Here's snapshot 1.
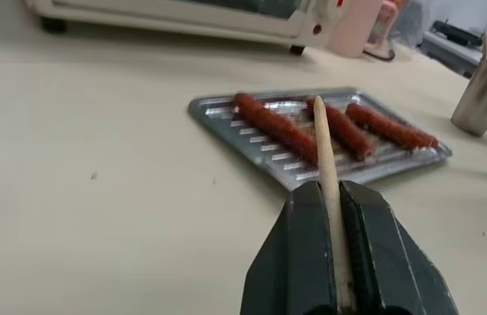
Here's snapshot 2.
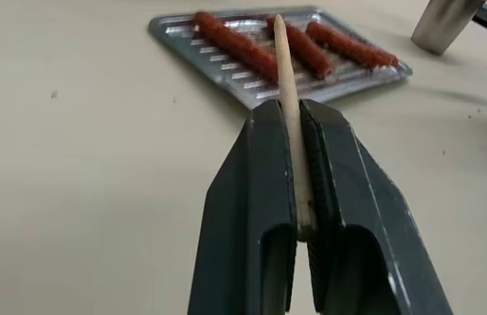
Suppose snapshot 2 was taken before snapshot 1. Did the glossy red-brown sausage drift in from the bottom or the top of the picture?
the top
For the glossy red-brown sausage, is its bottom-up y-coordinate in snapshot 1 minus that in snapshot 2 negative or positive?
negative
